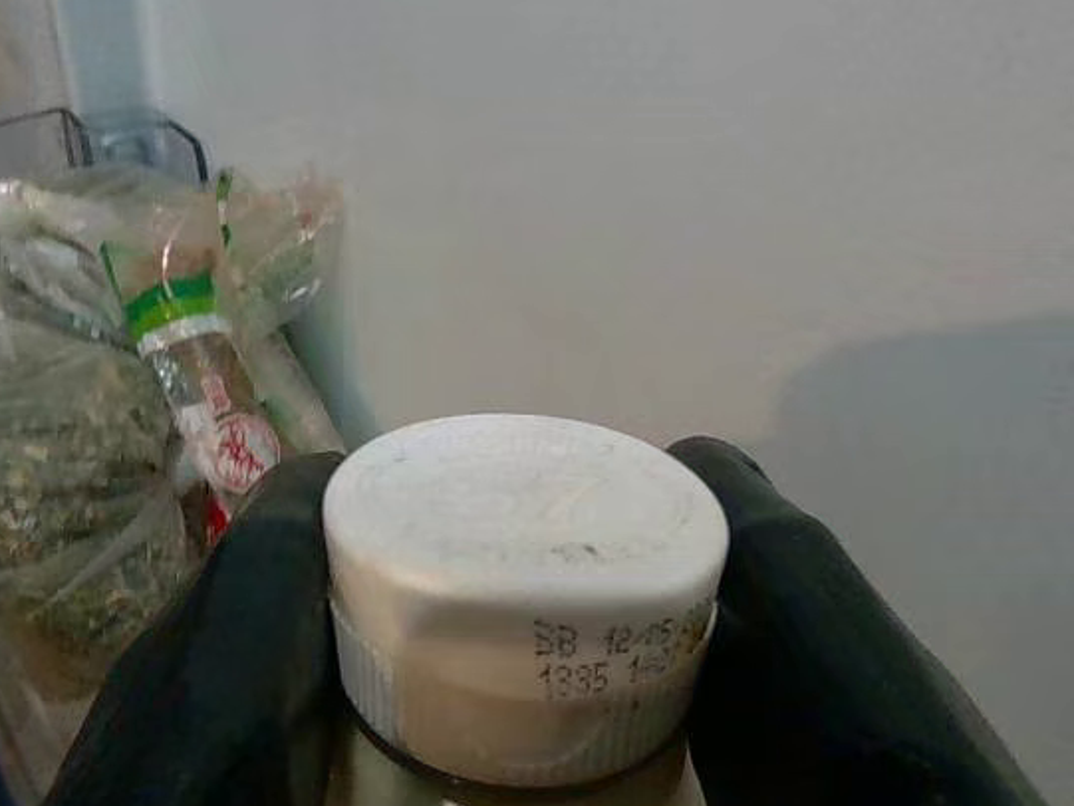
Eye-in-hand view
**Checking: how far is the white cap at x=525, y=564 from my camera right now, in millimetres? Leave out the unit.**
62

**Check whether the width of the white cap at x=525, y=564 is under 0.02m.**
no

